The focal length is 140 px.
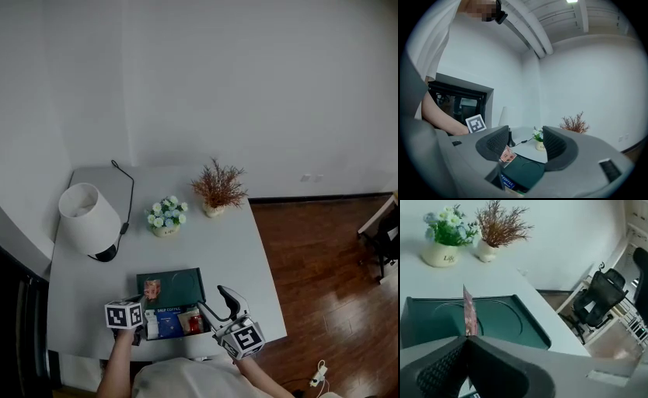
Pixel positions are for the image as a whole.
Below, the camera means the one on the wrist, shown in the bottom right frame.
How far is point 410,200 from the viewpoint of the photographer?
0.430m

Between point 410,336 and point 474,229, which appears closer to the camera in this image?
point 410,336

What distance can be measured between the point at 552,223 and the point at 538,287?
46.80 inches

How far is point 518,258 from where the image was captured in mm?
1659

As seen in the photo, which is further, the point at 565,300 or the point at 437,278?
the point at 565,300

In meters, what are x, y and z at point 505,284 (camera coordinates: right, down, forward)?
(-0.071, -0.056, 0.534)

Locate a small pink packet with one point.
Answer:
(468, 313)

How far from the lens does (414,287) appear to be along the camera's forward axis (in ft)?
0.772

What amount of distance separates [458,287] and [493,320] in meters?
0.171

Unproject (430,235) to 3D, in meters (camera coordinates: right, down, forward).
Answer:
(-0.211, -0.146, 0.239)

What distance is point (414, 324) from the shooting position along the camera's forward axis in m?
0.126

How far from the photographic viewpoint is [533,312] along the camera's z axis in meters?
0.507

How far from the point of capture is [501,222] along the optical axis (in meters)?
0.489

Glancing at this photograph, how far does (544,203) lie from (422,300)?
153.3 centimetres

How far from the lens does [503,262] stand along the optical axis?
27.18 inches

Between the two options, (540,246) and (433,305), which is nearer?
(433,305)

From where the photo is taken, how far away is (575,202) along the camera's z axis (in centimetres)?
155.8
